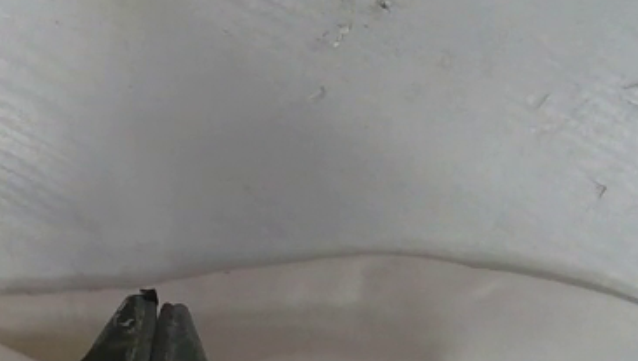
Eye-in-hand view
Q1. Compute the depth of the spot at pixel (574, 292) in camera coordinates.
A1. 187 mm

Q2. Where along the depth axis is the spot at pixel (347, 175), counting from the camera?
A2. 166 mm

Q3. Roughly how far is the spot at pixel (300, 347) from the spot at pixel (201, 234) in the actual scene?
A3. 38 mm

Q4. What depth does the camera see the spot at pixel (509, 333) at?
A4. 188 mm

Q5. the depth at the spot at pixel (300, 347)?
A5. 178 mm

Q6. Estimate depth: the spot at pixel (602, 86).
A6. 171 mm

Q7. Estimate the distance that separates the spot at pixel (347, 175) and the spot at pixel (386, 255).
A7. 22 mm

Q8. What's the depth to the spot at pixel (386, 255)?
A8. 174 mm

